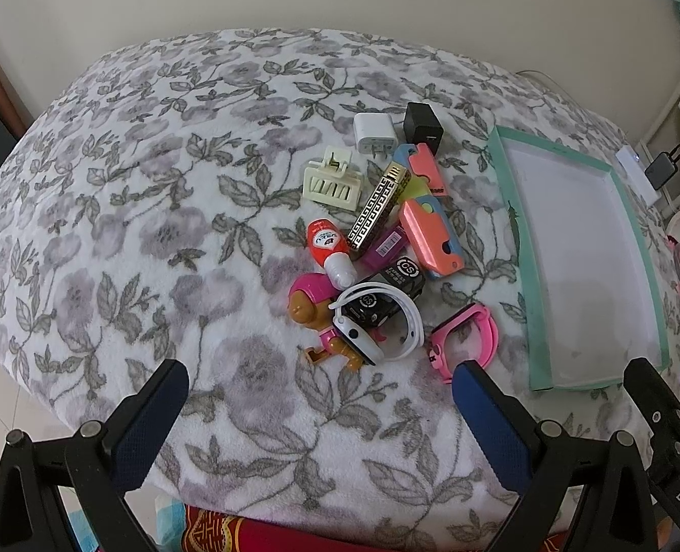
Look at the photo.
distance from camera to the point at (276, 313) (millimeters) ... 232
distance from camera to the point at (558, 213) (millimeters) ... 288
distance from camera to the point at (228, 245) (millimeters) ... 254
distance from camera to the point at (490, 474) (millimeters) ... 186
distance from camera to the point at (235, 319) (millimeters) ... 228
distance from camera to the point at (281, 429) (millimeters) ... 198
